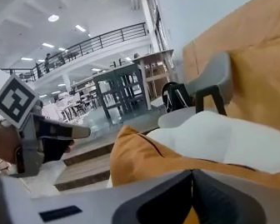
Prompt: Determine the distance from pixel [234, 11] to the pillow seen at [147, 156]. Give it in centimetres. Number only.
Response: 81.1

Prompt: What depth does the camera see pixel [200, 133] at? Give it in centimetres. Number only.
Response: 35.9

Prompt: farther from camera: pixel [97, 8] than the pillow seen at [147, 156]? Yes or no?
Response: yes

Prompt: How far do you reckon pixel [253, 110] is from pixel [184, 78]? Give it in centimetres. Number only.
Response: 114.6

